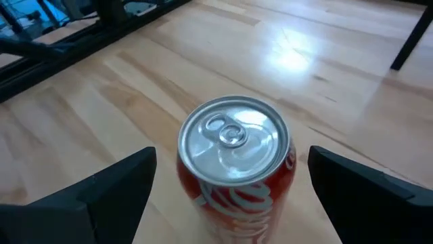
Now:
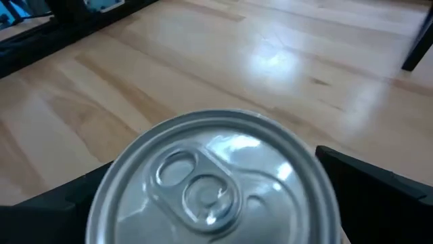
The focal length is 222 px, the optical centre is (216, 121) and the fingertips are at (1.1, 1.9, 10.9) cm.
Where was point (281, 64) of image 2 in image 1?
[288, 63]
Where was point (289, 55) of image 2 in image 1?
[297, 56]
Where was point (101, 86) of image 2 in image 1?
[141, 78]
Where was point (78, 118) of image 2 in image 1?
[125, 103]
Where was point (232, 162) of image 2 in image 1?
[243, 121]
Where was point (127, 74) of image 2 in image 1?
[161, 68]
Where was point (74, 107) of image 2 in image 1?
[121, 94]
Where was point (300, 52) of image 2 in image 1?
[305, 53]
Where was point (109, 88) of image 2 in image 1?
[148, 80]
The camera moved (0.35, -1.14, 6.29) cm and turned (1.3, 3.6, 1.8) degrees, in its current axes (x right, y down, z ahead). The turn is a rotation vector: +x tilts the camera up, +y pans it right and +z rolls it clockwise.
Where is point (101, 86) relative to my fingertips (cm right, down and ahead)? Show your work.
In image 1: (141, 78)
Lens distortion: small
With the camera's turn undone = (141, 78) rotated by (-1.3, -3.6, -1.8) degrees = (124, 85)
Shift in x = 124 − 101 = 23 px
Pixels from centre = 124 − 216 = -92 px
Depth = (focal length × move right − pixels from centre × move ahead) / shift = (222 × 0.35 − (-92) × 6.29) / 23 = (77.7 − (-578.68)) / 23 = 656.38 / 23 = 28.5 cm
Right of the camera ≈ -15.0 cm
Down from the camera ≈ -4.6 cm
From the fingertips = (right, down, depth) − fingertips = (-15.0, -4.6, 28.5) − (1.1, 1.9, 10.9) = (-16.1, -6.5, 17.6) cm
Between the fingers? no
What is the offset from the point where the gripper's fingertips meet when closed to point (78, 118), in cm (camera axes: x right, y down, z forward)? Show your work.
In image 1: (125, 103)
Lens distortion: small
With the camera's turn undone = (125, 103) rotated by (-1.3, -3.6, -1.8) degrees = (108, 111)
Shift in x = 108 − 78 = 30 px
Pixels from centre = 108 − 216 = -108 px
Depth = (focal length × move right − pixels from centre × move ahead) / shift = (222 × 0.35 − (-108) × 6.29) / 30 = (77.7 − (-679.32)) / 30 = 757.02 / 30 = 25.2 cm
Right of the camera ≈ -15.9 cm
Down from the camera ≈ -0.4 cm
From the fingertips = (right, down, depth) − fingertips = (-15.9, -0.4, 25.2) − (1.1, 1.9, 10.9) = (-17.0, -2.3, 14.3) cm
Between the fingers? no
